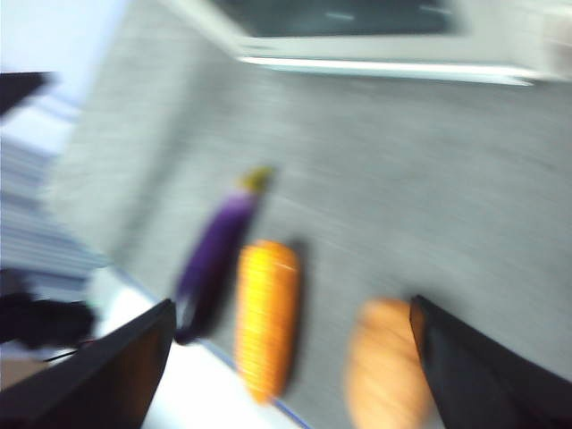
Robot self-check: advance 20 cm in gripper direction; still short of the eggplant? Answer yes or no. yes
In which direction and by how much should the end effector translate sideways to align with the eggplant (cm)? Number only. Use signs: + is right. -8.1
